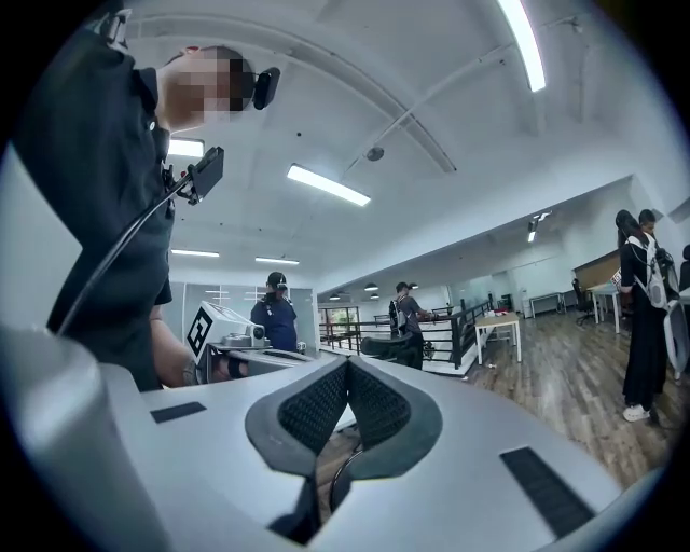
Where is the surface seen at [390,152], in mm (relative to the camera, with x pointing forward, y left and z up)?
(2177, -666, 1951)

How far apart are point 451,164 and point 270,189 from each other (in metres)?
3.308

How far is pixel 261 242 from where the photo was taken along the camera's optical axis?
472.0 centimetres

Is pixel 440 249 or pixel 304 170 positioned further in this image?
pixel 440 249

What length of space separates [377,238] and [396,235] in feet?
1.784

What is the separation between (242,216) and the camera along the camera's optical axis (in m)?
3.362

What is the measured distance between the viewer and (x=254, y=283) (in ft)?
15.211

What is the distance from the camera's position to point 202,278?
3.753 m

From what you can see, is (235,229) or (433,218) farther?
(235,229)

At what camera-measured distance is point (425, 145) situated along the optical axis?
1873 millimetres

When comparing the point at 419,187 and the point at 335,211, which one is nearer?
the point at 419,187

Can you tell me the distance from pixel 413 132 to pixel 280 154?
1.978 m

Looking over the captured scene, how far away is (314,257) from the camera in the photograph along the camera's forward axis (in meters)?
5.979

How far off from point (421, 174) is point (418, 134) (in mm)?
967

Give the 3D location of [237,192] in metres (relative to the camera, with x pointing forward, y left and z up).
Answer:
(2.659, 2.215, 1.652)

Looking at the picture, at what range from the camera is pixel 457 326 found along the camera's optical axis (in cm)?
230.2

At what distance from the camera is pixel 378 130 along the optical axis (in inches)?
72.36

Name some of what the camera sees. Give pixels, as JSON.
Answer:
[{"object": "thin black cable", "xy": [116, 253]}]
